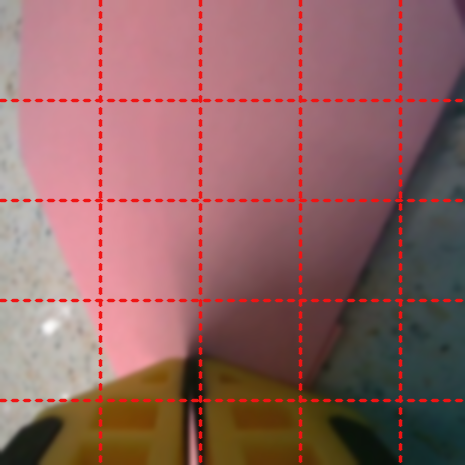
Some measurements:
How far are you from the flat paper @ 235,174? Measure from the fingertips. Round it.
5 cm
